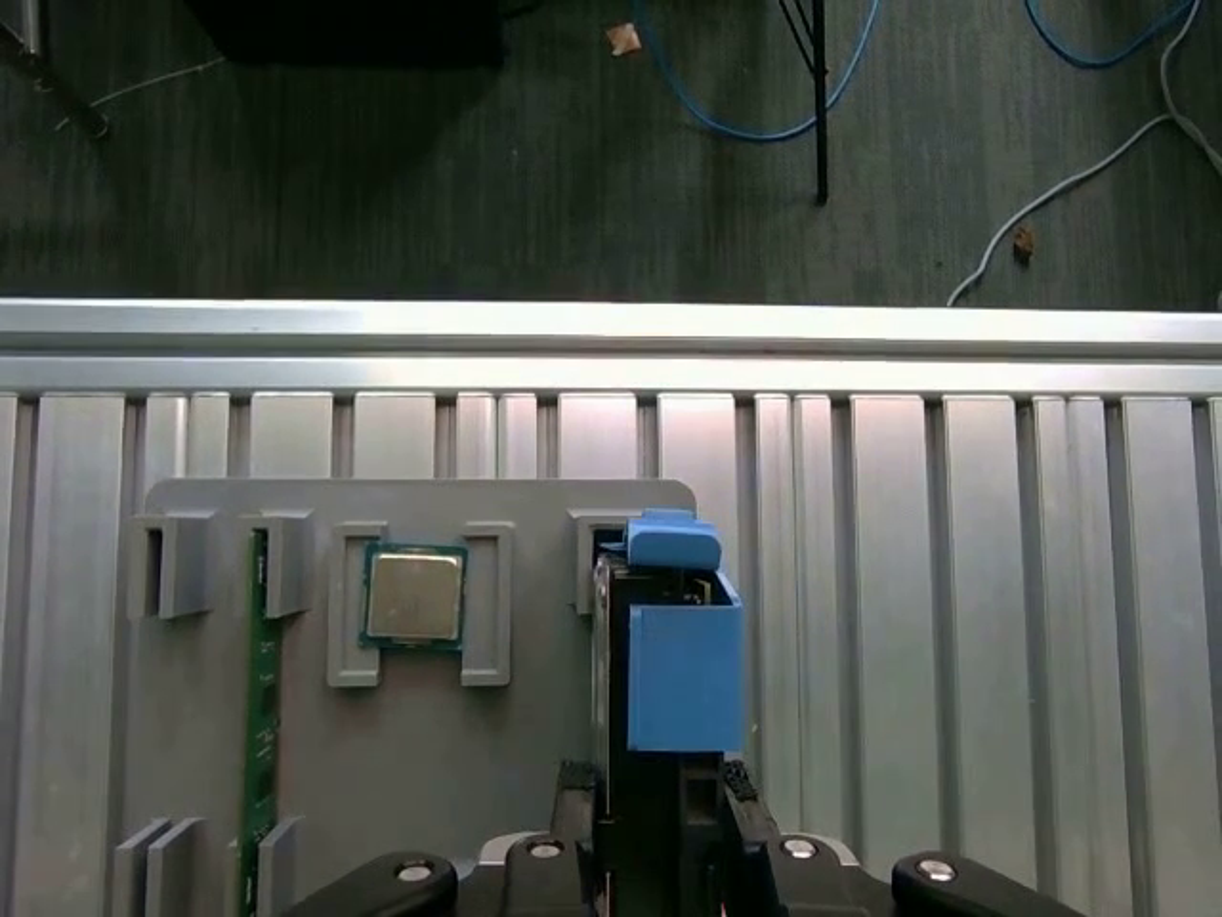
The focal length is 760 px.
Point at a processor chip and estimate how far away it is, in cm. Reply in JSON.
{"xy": [413, 583], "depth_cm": 27.0}
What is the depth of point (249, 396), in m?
0.291
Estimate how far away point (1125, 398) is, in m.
0.317
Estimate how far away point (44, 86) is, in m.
1.013
